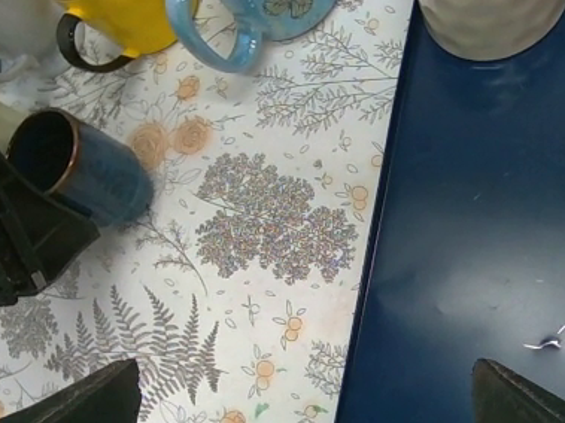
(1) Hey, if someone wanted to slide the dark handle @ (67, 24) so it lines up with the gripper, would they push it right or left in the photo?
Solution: Right.
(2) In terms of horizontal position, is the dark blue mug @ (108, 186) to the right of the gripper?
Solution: No.
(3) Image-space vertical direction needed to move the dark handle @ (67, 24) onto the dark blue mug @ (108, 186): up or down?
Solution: Down.
